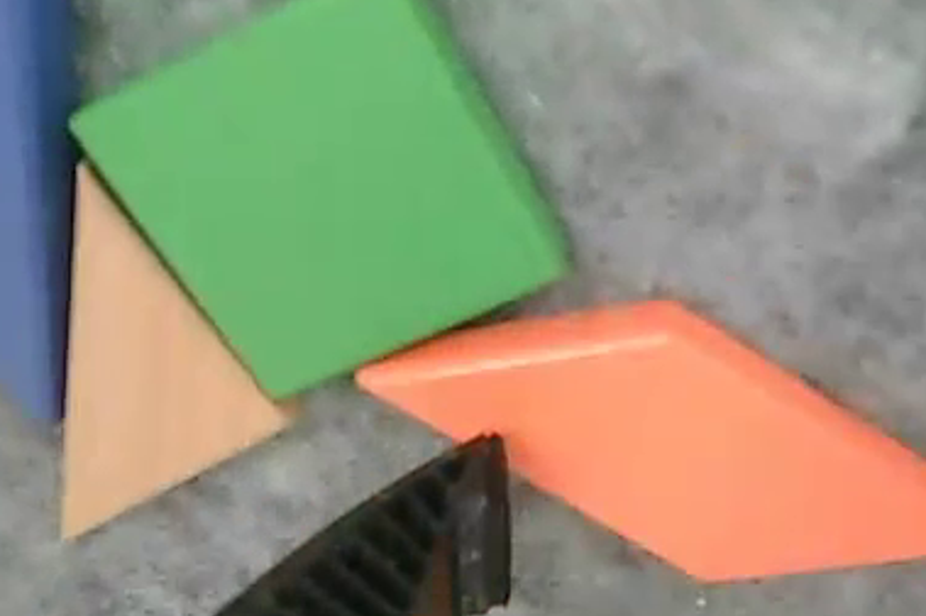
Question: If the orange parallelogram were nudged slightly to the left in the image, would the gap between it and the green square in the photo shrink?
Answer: Yes.

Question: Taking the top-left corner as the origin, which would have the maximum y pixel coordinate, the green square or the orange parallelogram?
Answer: The orange parallelogram.

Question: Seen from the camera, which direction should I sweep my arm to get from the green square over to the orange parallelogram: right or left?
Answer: Right.

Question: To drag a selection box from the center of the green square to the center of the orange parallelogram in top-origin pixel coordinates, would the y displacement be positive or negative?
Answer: Positive.

